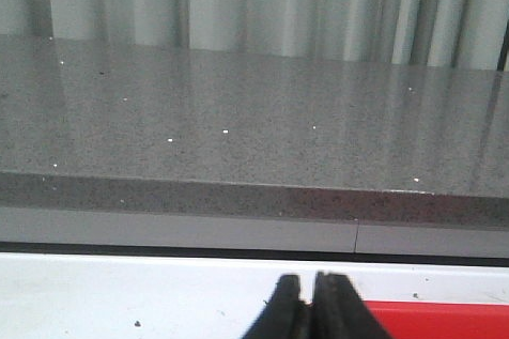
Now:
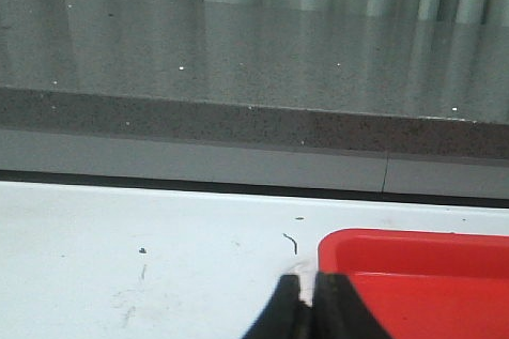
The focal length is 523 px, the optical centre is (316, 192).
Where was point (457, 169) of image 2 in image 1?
[420, 233]
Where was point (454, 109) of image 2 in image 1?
[416, 180]
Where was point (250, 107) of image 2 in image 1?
[233, 185]
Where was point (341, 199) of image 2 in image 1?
[317, 260]
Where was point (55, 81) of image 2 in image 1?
[54, 164]
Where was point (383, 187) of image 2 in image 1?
[355, 248]
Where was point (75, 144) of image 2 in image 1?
[73, 219]
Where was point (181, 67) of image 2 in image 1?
[169, 139]
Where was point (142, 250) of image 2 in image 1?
[137, 324]
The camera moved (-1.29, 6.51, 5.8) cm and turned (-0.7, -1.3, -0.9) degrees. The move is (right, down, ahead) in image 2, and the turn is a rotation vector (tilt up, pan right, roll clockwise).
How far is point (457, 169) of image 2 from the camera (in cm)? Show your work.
Match in image 1: (420, 233)
Lens distortion: small
Without the rotation = (420, 233) rotated by (0.7, 1.3, 0.9) degrees = (432, 228)
Shift in y = 228 - 169 = 59 px
Pixels from centre = 228 - 192 = 36 px
Depth = (focal length * move down - pixels from centre * move ahead) / shift = (523 * 6.51 - 36 * 5.8) / 59 = (3404.73 - 208.8) / 59 = 3195.93 / 59 = 54.2 cm
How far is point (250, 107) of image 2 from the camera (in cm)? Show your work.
Match in image 1: (233, 185)
Lens distortion: small
Without the rotation = (233, 185) rotated by (0.7, 1.3, 0.9) degrees = (245, 177)
Shift in y = 177 - 107 = 70 px
Pixels from centre = 177 - 192 = -15 px
Depth = (focal length * move down - pixels from centre * move ahead) / shift = (523 * 6.51 - (-15) * 5.8) / 70 = (3404.73 - (-87)) / 70 = 3491.73 / 70 = 49.9 cm
